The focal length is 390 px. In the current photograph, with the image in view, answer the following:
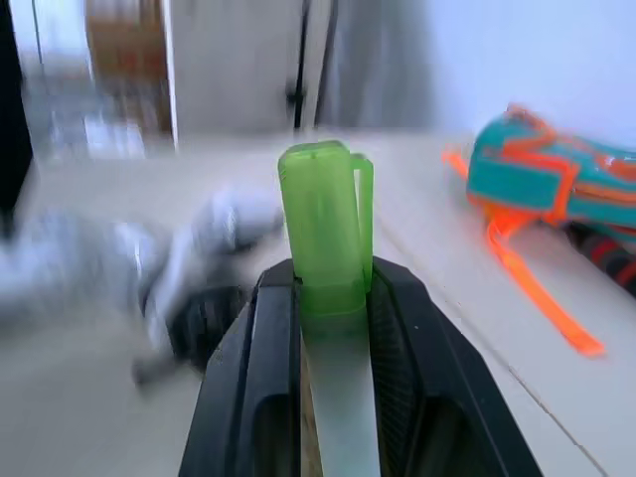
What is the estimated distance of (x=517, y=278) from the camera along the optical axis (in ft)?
1.39

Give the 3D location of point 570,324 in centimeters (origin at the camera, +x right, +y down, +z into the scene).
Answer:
(24.6, 8.2, 37.3)

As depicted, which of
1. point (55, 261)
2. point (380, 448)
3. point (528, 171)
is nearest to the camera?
point (380, 448)

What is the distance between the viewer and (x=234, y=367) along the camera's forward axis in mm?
63

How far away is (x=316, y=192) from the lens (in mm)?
81

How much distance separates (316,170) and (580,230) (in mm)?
538

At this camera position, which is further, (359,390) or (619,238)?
(619,238)

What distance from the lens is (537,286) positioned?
41.7 cm

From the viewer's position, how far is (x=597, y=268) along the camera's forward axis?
0.46m

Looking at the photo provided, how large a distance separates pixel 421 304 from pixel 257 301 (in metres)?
0.03

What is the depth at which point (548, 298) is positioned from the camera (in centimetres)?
40.3

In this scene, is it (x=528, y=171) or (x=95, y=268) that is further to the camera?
(x=528, y=171)

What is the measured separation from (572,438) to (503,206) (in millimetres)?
286

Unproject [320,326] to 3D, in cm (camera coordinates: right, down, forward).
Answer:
(0.2, 2.0, 8.8)

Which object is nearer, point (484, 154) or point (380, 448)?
point (380, 448)

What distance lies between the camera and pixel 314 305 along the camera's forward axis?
0.284 ft

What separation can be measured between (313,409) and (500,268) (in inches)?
16.08

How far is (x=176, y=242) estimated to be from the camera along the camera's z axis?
273mm

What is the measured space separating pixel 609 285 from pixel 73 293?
517mm

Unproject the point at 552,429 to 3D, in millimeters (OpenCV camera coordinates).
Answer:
(175, 140, 285)

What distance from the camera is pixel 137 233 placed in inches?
10.90

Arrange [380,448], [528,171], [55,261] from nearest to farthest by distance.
[380,448], [55,261], [528,171]

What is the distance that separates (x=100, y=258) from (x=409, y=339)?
25.3 centimetres
